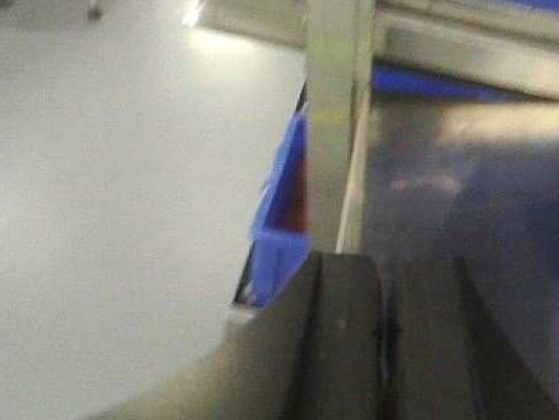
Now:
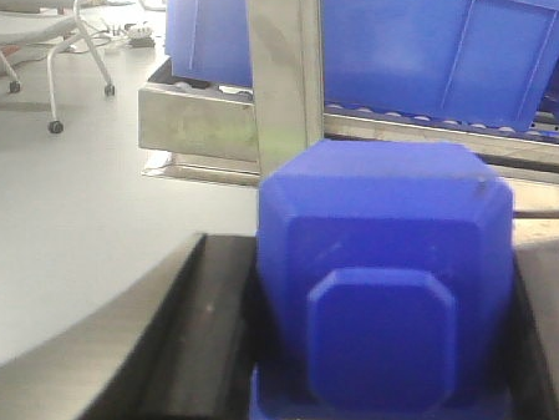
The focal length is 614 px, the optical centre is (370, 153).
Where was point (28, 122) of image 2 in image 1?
[67, 7]
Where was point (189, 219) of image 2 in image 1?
[222, 116]
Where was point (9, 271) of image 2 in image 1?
[44, 147]
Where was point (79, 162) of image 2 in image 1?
[116, 51]
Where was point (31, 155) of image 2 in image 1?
[70, 39]
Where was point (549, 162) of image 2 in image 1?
out of view
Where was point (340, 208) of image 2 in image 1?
out of view
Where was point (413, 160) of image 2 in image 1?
moved
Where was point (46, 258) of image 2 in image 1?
[81, 139]
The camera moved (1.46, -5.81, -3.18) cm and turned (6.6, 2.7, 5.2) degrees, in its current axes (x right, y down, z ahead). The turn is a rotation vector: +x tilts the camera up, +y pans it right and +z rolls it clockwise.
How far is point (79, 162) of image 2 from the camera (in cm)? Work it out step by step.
Same point in image 1: (116, 51)
Lens distortion: small
Without the rotation = (116, 51) rotated by (-6.6, -2.7, -5.2) degrees = (79, 146)
Parallax in y = 146 - 162 = -16 px
Pixels from centre = 146 - 153 = -7 px
Depth = (focal length * move down - pixels from centre * move ahead) / parallax = (614 * (-5.81) - (-7) * (-3.18)) / (-16) = (-3567.34 - 22.26) / (-16) = -3589.6 / (-16) = 224.3 cm
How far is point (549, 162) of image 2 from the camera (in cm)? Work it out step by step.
Same point in image 1: out of view, so can't triangulate
Estimated depth ~ 66.6 cm
